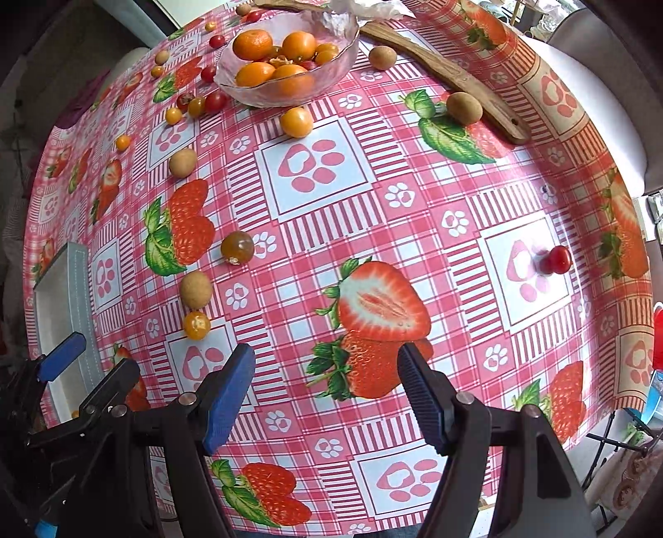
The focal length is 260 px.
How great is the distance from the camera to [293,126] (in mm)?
158

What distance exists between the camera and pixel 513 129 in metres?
0.134

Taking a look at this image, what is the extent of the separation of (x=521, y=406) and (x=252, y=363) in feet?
0.606

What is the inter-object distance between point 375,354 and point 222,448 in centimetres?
15.0

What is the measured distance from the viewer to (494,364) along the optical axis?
5.38 inches

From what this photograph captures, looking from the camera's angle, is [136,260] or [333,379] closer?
[333,379]

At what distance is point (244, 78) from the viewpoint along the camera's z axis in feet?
0.510

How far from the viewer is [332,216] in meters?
0.164

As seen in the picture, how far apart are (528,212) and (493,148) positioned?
0.056 meters

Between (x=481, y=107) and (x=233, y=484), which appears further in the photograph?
(x=233, y=484)

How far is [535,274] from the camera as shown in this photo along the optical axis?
0.135 meters

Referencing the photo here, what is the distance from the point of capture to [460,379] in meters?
0.141

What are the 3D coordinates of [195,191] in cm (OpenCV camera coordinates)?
(-11.1, -7.8, 18.9)

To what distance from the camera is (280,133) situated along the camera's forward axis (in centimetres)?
17.8

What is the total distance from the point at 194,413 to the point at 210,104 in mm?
247

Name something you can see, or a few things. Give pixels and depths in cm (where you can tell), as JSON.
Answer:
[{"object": "red cherry tomato", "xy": [557, 259]}, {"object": "wooden utensil", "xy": [448, 78], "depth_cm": 14.6}]

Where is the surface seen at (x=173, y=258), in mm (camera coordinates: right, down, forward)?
(-127, -20, 187)

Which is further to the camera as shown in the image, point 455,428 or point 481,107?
point 481,107
